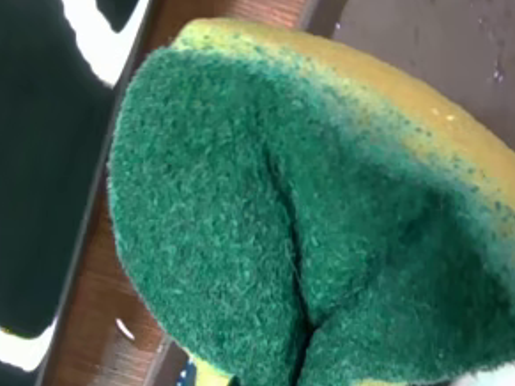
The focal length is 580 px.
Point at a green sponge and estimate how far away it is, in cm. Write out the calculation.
Position in the image: (353, 250)
Edge pixels: (203, 22), (436, 379)
Size in pixels = sqrt((436 - 203)^2 + (379 - 22)^2) = 426 px
True size: about 6.4 cm
Depth = focal length * true size / size in pixels = 580 * 6.4 / 426 = 8.7 cm
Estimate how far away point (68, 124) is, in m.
0.218
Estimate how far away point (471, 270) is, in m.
0.078
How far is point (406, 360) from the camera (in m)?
0.082
